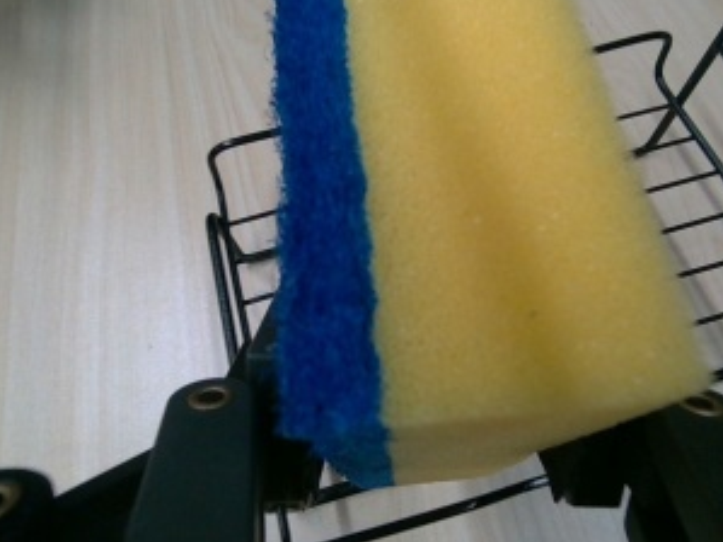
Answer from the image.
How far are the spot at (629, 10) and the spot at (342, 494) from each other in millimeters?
I get 287 mm.
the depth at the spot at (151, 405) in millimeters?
That's 219 mm.
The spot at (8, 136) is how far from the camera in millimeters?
Looks like 289 mm.
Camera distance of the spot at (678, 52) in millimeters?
The spot at (678, 52) sits about 268 mm away.
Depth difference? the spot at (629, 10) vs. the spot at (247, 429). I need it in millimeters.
by 217 mm
